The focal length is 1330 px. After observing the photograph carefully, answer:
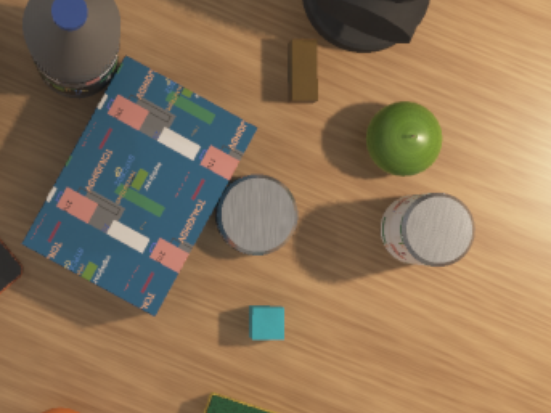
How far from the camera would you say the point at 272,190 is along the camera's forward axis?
139.3cm

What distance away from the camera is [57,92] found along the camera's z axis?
1.390 meters

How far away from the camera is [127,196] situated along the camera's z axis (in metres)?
1.345

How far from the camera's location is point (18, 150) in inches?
54.89

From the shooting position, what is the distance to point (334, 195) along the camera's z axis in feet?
4.714

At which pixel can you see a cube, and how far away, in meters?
(267, 322), 1.392 meters

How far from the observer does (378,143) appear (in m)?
1.384

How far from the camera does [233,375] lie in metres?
1.420

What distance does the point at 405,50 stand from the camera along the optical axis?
144.9 cm
